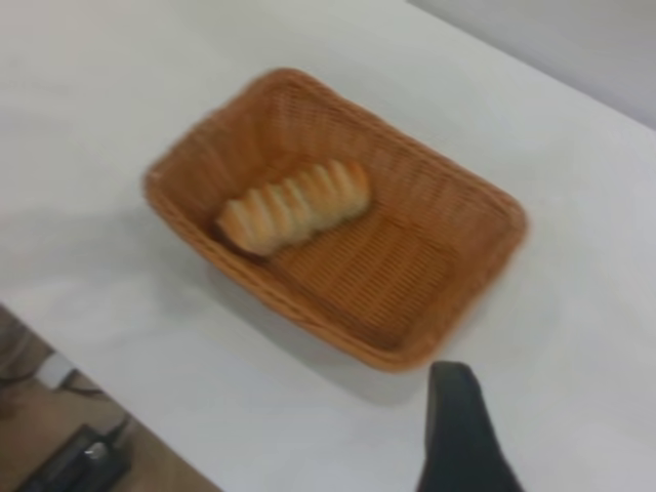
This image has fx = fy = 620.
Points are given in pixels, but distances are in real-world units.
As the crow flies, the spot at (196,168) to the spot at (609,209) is 41 cm.
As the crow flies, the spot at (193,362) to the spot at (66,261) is 16 cm.
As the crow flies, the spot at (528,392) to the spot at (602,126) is 32 cm.
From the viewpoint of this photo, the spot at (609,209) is 63 cm away.
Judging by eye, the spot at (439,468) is 9 cm from the camera.
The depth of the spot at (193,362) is 54 cm.
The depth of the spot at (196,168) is 57 cm.
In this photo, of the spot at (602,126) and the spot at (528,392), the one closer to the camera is the spot at (528,392).
